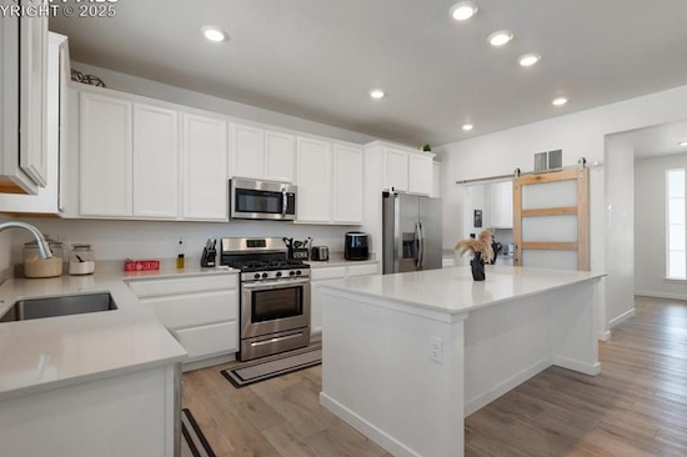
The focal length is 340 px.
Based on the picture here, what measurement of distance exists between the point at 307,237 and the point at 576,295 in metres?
3.07

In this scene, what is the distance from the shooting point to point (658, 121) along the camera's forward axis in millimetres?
3523

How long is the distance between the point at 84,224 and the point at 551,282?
3992 millimetres

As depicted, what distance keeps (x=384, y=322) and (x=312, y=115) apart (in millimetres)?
3276

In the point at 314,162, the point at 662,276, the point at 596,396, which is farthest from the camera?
the point at 662,276

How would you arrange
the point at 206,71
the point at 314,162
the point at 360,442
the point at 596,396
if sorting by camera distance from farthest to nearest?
the point at 314,162 > the point at 206,71 > the point at 596,396 > the point at 360,442

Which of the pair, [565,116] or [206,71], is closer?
[206,71]

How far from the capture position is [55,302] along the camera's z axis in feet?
6.59

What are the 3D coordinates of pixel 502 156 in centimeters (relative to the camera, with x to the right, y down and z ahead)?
(238, -106, 498)

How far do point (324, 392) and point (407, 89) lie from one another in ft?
9.95

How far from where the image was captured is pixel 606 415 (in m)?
2.21

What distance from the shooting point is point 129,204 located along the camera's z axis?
3.15m

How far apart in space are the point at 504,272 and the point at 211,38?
10.4 feet

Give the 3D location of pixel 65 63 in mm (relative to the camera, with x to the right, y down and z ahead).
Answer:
(-1933, -1153, 2547)

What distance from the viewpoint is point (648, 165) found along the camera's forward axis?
6.25 metres

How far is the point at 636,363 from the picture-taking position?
308cm

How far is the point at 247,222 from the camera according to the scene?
405 cm

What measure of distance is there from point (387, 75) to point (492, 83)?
108 cm

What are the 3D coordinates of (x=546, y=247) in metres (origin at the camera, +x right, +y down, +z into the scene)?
(2.72, 0.26, 4.41)

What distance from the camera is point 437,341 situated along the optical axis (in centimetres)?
167

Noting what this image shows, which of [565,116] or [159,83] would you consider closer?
[159,83]

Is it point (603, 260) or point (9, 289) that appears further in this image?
point (603, 260)

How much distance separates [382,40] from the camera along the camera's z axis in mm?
2733
